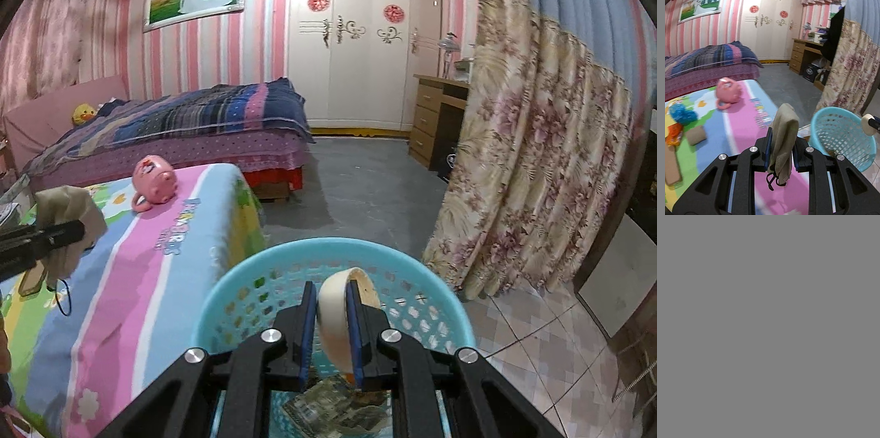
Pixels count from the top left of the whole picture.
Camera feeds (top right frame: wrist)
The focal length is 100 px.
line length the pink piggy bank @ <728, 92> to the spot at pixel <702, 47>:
2.879 meters
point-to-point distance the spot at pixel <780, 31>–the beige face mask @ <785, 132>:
2.711 meters
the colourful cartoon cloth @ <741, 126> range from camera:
0.256 meters
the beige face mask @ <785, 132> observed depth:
0.076 meters
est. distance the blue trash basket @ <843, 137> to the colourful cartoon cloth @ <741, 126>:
0.401 meters
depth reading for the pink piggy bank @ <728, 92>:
0.286 meters
